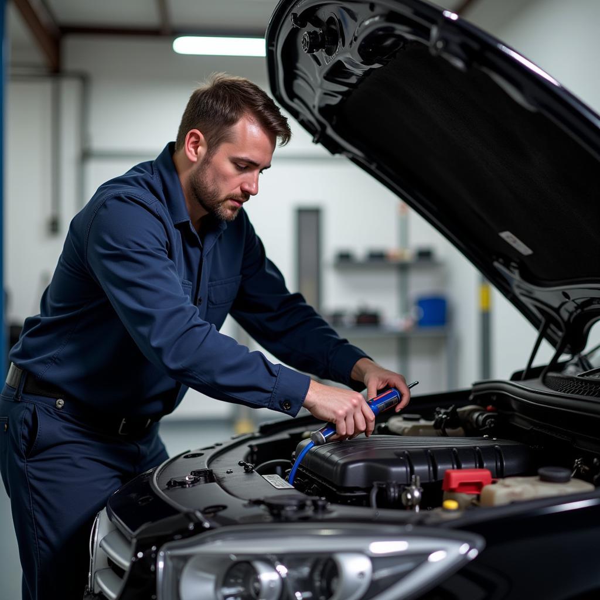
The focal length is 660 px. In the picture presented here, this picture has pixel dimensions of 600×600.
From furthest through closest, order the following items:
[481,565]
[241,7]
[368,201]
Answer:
[368,201] > [241,7] > [481,565]

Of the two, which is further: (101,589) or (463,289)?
(463,289)

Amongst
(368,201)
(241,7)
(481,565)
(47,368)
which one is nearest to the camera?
(481,565)

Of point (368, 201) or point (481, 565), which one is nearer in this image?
point (481, 565)

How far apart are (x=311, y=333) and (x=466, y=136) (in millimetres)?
689

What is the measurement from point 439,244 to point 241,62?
279 centimetres

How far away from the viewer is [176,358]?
127cm

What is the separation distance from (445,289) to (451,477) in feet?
19.7

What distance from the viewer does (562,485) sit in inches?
42.4

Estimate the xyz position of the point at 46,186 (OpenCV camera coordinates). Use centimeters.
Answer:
(-248, -111, 648)

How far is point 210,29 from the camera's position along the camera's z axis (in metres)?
6.49

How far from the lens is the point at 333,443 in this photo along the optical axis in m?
1.38

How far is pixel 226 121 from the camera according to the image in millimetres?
1561

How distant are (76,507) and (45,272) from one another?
540 cm

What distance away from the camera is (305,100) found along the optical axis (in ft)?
5.73

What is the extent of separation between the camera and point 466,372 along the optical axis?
658 cm

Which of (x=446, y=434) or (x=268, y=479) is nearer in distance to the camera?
(x=268, y=479)

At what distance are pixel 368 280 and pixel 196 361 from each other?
18.7ft

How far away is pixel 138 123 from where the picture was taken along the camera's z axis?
21.7 feet

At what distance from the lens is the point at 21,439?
154cm

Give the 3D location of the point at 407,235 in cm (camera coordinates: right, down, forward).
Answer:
(114, -68, 700)

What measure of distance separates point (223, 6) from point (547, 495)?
18.9 feet

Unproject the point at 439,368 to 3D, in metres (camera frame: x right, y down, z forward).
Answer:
(1.47, 0.72, 6.99)
